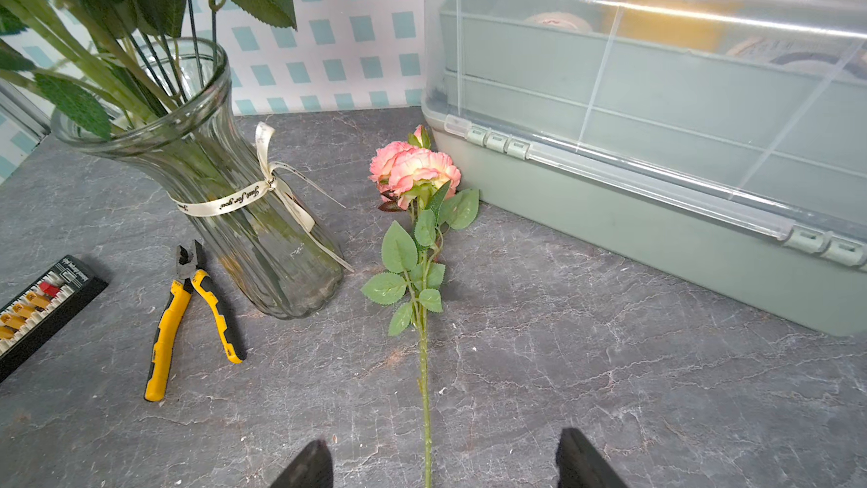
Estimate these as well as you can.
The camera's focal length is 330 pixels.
If the robot kept only the left half of the image, would the pliers at (191, 279) still be visible?
Answer:
yes
Pulled directly away from the camera, would the pliers at (191, 279) lead the way ahead of the vase at (191, 149)?
Answer:
yes
If this photo were cut into a left photo and a right photo, which one, left or right, would the vase at (191, 149) mostly fit into?
Answer:
left
Should the gripper head right in the camera's view if it wants to get sideways closer to the pliers at (191, 279)?
Answer:
no
